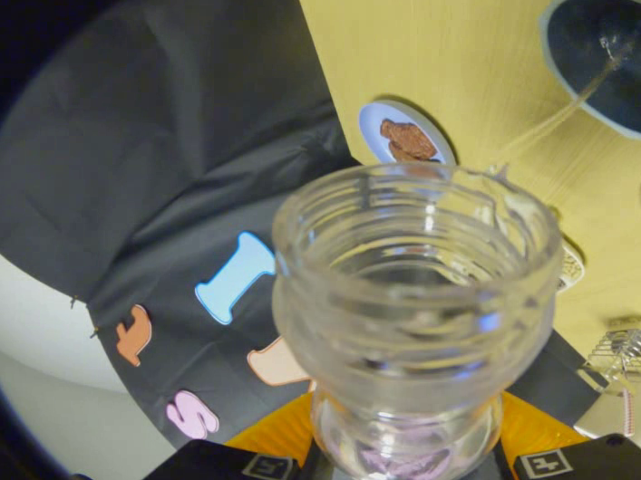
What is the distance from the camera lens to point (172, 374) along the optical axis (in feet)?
2.788

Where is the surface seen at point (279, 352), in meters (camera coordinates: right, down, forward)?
(-0.124, 0.333, 0.736)

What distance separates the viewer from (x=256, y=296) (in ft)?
2.640

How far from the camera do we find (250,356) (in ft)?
2.497

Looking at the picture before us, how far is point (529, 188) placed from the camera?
10.51 inches

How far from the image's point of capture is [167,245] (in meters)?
0.985

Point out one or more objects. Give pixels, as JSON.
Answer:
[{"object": "pale yellow wood-grain table", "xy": [456, 33]}]

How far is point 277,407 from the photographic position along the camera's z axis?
0.696 m

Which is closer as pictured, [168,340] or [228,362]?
[228,362]

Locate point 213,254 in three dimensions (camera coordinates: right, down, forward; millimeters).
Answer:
(-340, 44, 893)

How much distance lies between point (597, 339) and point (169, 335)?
1.172 metres

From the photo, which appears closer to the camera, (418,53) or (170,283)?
(418,53)

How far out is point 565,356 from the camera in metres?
0.496

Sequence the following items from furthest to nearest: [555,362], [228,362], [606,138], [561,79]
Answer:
1. [228,362]
2. [555,362]
3. [606,138]
4. [561,79]

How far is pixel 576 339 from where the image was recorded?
0.377 meters

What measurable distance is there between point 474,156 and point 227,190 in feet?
2.661

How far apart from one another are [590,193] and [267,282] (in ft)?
2.478

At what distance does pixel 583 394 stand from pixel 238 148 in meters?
1.388
